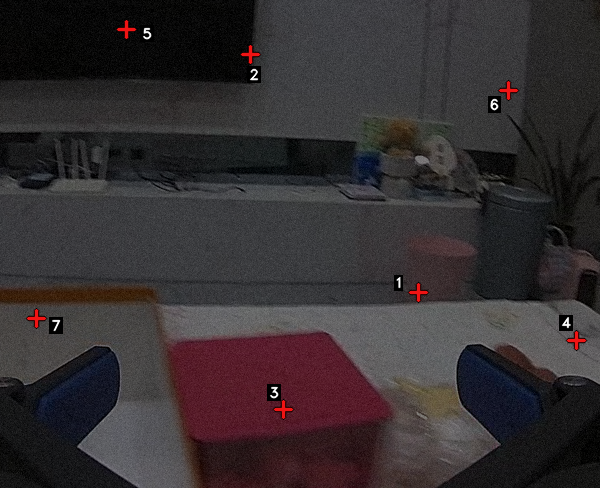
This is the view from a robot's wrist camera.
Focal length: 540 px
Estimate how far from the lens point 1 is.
170 cm
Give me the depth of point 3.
30 cm
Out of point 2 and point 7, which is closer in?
Point 7
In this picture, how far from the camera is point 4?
68 cm
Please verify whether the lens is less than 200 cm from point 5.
Yes
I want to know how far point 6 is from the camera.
216 cm
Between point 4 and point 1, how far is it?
102 cm
